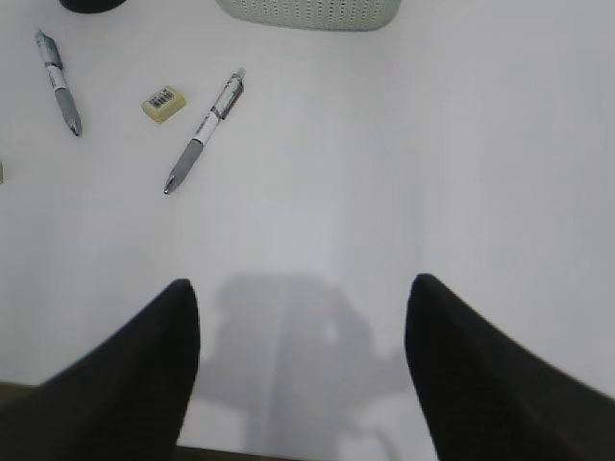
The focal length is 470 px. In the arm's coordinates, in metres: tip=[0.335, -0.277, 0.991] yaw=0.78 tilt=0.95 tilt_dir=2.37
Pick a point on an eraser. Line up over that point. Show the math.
Eraser: pixel (164, 102)
Spot straight below the gripper: (310, 417)
Error right in the image ≈ -0.122 m
Error up in the image ≈ 0.255 m
Image right, in the arm's axes = (cos(yaw), sin(yaw)) = (cos(0.78), sin(0.78)) = (0.711, 0.703)
Image up, in the arm's axes = (-sin(yaw), cos(yaw)) = (-0.703, 0.711)
Move = error right × image right + error up × image up = -0.122 × (0.711, 0.703) + 0.255 × (-0.703, 0.711) = (-0.266, 0.096) m
Target = tip + move = (0.335, -0.277) + (-0.266, 0.096) = (0.069, -0.181) m
Length of the move = √((-0.266)² + 0.096²) = 0.283 m
Lined up before moving (within 0.02 m)? 0.283 ≥ 0.02, so no
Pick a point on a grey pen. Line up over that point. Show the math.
Grey pen: pixel (204, 130)
Spot straight below the gripper: (310, 417)
Error right in the image ≈ -0.085 m
Error up in the image ≈ 0.227 m
Image right, in the arm's axes = (cos(yaw), sin(yaw)) = (cos(0.78), sin(0.78)) = (0.711, 0.703)
Image up, in the arm's axes = (-sin(yaw), cos(yaw)) = (-0.703, 0.711)
Move = error right × image right + error up × image up = -0.085 × (0.711, 0.703) + 0.227 × (-0.703, 0.711) = (-0.220, 0.102) m
Target = tip + move = (0.335, -0.277) + (-0.220, 0.102) = (0.115, -0.175) m
Length of the move = √((-0.220)² + 0.102²) = 0.242 m
Lined up before moving (within 0.02 m)? 0.242 ≥ 0.02, so no
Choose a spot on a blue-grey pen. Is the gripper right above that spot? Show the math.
Blue-grey pen: pixel (58, 81)
Spot straight below the gripper: (310, 417)
Error right in the image ≈ -0.221 m
Error up in the image ≈ 0.282 m
Image right, in the arm's axes = (cos(yaw), sin(yaw)) = (cos(0.78), sin(0.78)) = (0.711, 0.703)
Image up, in the arm's axes = (-sin(yaw), cos(yaw)) = (-0.703, 0.711)
Move = error right × image right + error up × image up = -0.221 × (0.711, 0.703) + 0.282 × (-0.703, 0.711) = (-0.355, 0.045) m
Target = tip + move = (0.335, -0.277) + (-0.355, 0.045) = (-0.020, -0.232) m
Length of the move = √((-0.355)² + 0.045²) = 0.358 m
Lined up (within 0.02 m)? 0.358 ≥ 0.02, so no
